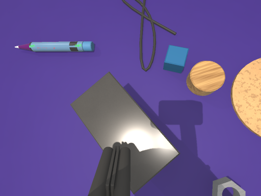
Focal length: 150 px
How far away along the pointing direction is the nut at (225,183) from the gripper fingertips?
35 millimetres more.

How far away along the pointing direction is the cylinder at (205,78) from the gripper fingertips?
74 millimetres more.

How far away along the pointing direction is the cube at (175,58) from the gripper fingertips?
88 millimetres more.

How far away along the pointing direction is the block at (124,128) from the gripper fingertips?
20 millimetres more.

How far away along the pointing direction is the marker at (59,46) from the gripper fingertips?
136 millimetres more.

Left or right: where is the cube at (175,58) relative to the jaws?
Right for the cube at (175,58).

